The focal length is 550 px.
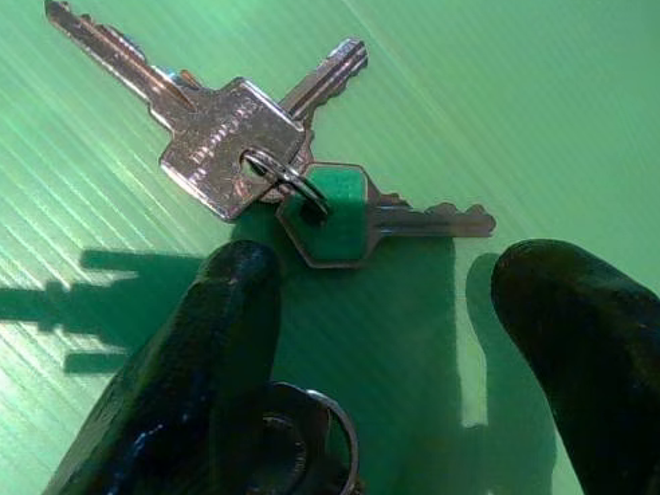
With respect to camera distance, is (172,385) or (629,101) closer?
(172,385)

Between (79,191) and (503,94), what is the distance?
0.349ft

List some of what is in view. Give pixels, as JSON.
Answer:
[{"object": "small split ring", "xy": [282, 180]}]

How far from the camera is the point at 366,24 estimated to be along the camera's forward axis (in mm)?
135

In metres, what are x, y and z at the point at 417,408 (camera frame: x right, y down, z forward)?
(0.019, 0.035, 0.118)

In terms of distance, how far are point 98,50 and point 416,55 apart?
0.075 metres

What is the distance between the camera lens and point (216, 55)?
122 millimetres

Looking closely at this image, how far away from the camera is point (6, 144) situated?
0.358 ft

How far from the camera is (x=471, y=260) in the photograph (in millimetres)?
133

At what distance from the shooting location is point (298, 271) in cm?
12.0

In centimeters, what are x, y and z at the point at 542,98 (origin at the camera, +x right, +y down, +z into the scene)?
(5.9, -4.1, 14.7)

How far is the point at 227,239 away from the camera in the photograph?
116mm

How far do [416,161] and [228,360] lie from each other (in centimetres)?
7.9

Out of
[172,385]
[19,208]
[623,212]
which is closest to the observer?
[172,385]

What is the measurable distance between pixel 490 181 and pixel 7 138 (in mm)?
108

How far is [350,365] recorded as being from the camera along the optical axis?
11.7 cm

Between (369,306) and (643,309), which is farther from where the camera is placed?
(369,306)

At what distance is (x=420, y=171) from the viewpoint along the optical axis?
13.1 centimetres
